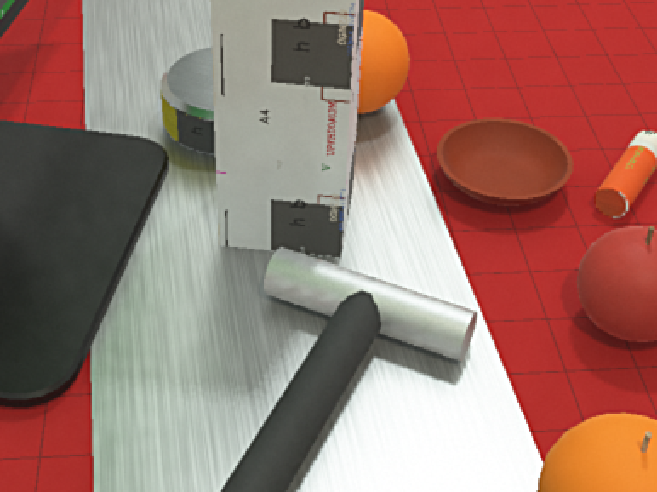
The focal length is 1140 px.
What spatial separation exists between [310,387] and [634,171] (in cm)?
26.6

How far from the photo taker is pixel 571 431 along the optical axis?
1.613 feet

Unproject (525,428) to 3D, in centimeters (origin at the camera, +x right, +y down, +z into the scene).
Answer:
(9.4, 8.7, 56.2)

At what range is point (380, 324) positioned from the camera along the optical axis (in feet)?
1.936

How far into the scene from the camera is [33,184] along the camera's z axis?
2.211 ft

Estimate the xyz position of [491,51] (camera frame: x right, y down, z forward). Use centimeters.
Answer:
(11.8, -14.1, 82.6)

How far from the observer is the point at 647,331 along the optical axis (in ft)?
1.916

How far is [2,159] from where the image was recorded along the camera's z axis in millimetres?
692

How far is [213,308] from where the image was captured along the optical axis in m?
0.615

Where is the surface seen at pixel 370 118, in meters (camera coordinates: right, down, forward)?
(0.028, -0.085, 0.755)

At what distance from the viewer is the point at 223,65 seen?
0.572 metres

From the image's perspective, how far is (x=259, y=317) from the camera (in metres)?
0.612

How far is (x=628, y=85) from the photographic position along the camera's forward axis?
0.798 meters
